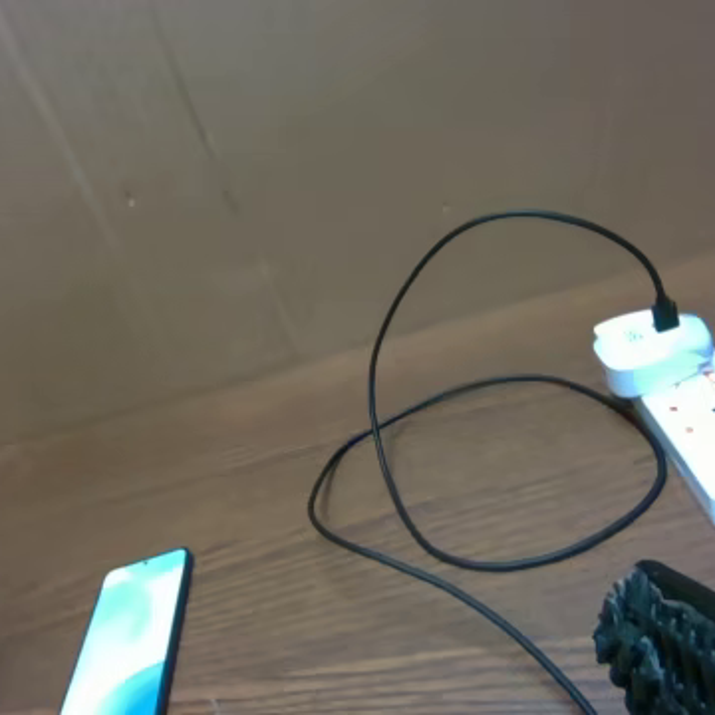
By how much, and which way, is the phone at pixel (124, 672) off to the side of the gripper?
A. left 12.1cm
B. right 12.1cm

A.

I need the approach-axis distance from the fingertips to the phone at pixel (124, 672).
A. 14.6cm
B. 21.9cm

B.

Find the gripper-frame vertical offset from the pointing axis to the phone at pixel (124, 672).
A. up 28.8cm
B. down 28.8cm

B.

